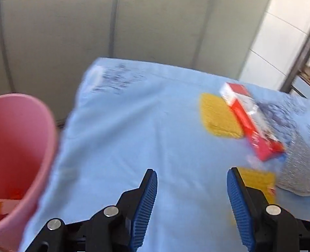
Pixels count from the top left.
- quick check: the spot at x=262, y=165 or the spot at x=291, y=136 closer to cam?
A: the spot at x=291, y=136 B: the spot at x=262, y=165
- B
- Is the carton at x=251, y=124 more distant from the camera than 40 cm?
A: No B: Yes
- A
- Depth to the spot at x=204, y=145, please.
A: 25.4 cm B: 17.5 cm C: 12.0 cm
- A
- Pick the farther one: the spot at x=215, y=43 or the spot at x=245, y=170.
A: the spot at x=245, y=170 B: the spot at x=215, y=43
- B
